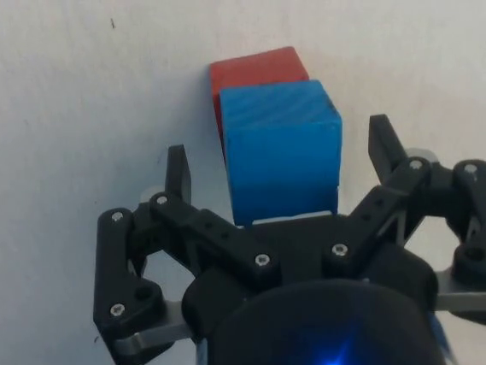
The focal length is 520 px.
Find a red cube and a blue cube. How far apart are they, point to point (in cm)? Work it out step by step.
Red cube: at (256, 65), depth ≈ 27.9 cm
Blue cube: at (282, 150), depth ≈ 22.0 cm
Gap across the image ≈ 5.3 cm
Depth gap = 27.9 − 22.0 = 5.9 cm
Straight-line distance = √(gap across the image² + depth gap²) = √(5.3² + 5.9²) = 7.9 cm
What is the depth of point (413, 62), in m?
0.302
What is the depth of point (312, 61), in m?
0.299
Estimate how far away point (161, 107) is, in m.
0.310
